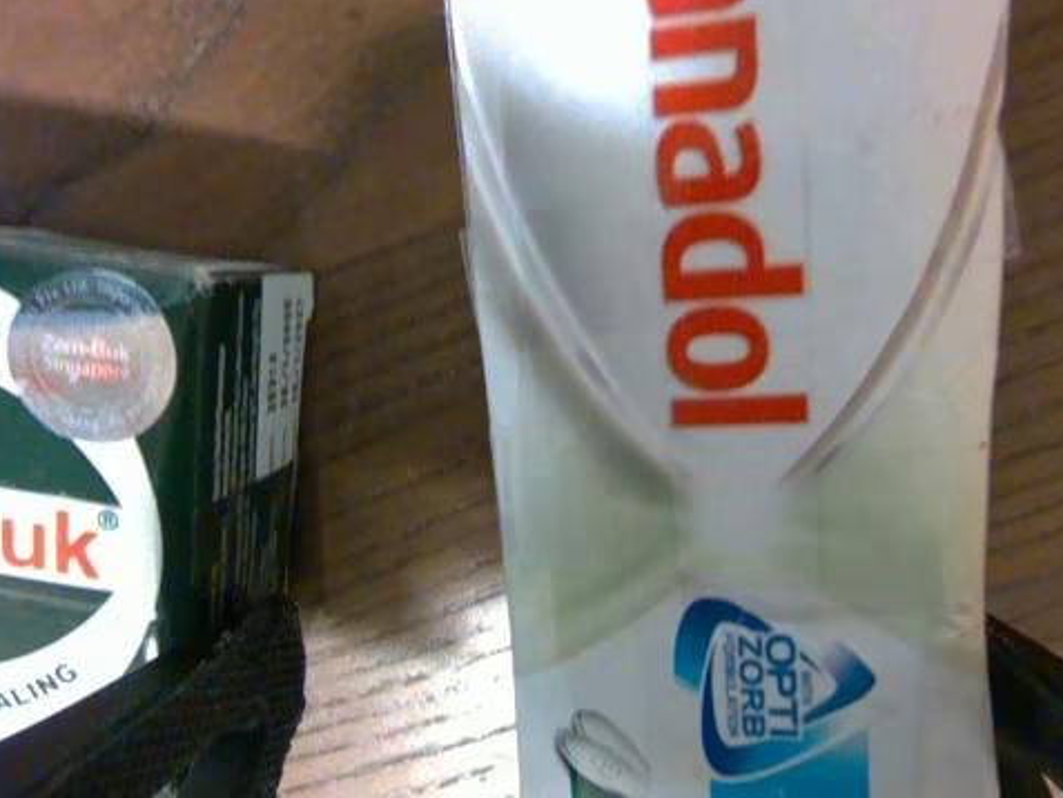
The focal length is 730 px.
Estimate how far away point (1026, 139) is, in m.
0.085
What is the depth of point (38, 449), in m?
0.075
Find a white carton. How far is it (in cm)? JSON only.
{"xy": [734, 159], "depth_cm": 5.9}
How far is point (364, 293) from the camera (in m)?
0.095
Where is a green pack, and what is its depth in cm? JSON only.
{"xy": [110, 359], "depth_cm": 7.3}
